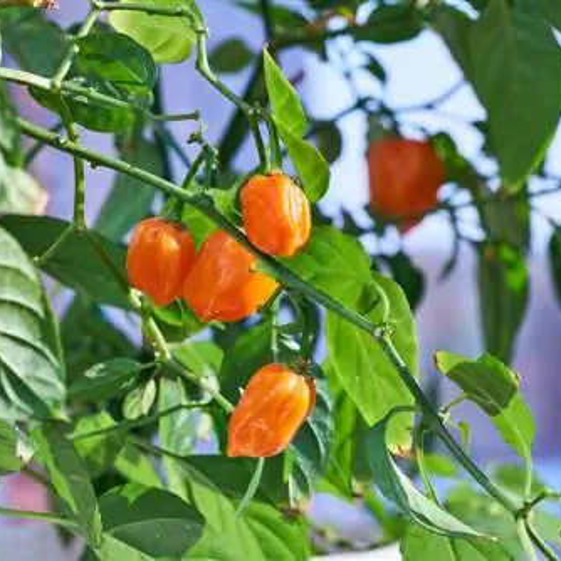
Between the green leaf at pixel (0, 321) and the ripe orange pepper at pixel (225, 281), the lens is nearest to the green leaf.
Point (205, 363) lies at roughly 115.8 cm from the camera.
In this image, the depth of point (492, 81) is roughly 113.9 cm.
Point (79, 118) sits 91.7 cm from the camera.
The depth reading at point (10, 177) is 64.4 cm.
